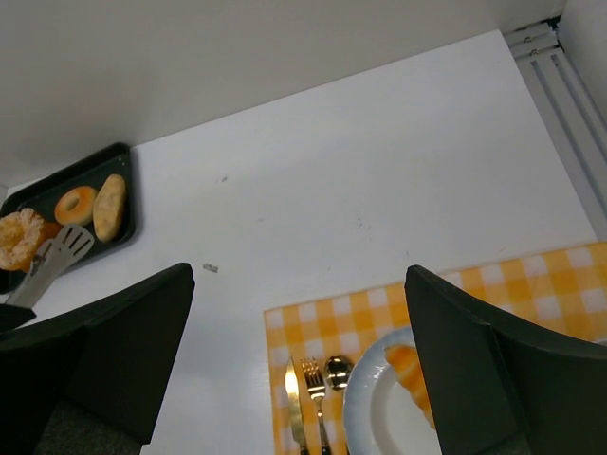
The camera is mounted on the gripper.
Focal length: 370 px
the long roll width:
5.8 cm
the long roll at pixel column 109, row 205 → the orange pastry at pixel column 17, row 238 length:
18.0 cm
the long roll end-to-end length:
13.4 cm
